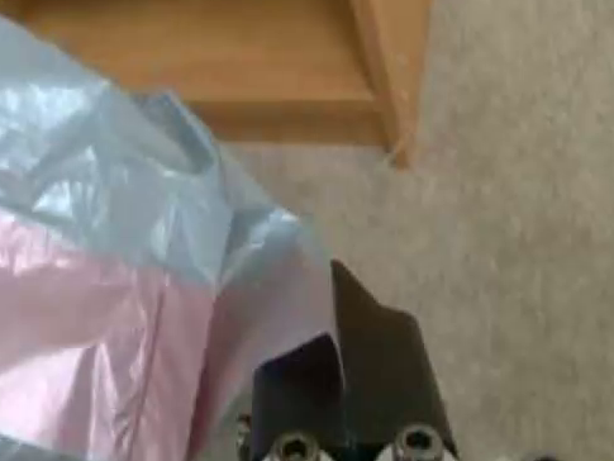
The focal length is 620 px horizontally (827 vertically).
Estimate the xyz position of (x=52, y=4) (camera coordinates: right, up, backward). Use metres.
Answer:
(-0.256, 0.171, -0.610)

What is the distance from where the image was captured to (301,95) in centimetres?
48.1

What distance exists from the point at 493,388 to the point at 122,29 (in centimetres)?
39.7

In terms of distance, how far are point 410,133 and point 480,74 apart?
0.075m

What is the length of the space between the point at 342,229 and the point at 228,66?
5.47 inches

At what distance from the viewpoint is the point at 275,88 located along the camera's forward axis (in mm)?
491

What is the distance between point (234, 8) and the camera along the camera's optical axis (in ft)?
1.752

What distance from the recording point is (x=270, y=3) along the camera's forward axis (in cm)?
52.3

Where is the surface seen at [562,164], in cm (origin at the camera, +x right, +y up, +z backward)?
(19.4, 3.8, -47.8)

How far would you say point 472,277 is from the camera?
1.532 ft

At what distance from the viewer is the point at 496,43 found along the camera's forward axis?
0.531 m

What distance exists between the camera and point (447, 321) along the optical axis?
0.462 metres

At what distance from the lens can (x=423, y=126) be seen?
0.524 meters

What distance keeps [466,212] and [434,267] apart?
0.138 ft

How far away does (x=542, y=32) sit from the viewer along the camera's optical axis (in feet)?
1.712

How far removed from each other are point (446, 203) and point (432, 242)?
2.7 cm

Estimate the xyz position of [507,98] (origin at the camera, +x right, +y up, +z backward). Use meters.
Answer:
(0.162, 0.081, -0.510)

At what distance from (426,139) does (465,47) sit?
0.247 ft
